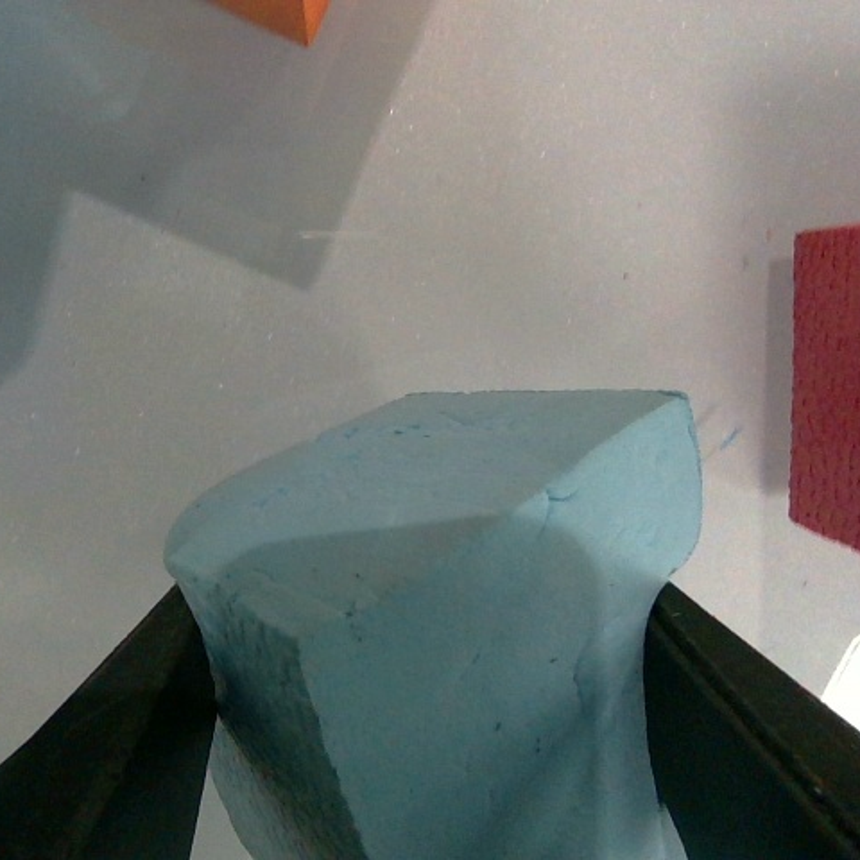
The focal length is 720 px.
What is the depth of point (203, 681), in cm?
8.2
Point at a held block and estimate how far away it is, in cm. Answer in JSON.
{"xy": [457, 593], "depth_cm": 7.2}
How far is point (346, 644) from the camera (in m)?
0.07
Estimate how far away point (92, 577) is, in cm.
14.9
